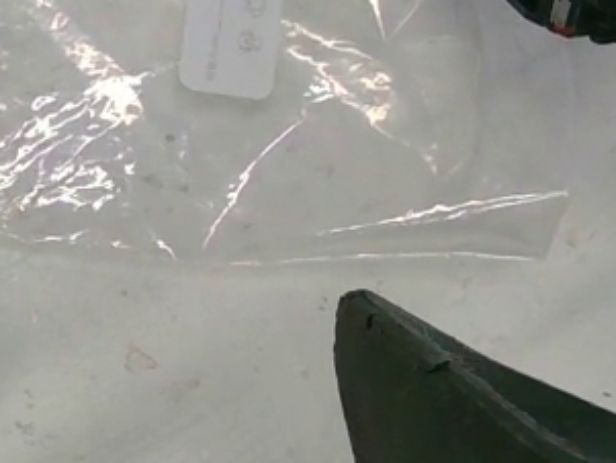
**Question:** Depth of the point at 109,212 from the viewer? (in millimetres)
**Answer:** 364 mm.

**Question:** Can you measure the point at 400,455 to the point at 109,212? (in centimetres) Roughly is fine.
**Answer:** 26 cm.

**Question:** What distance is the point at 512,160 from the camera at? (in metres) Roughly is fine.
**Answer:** 0.43 m.

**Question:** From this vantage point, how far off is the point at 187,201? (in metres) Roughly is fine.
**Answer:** 0.38 m.

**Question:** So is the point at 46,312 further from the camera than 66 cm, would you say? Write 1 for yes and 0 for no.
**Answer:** 0

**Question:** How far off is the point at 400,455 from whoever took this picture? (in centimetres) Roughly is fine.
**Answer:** 12 cm.

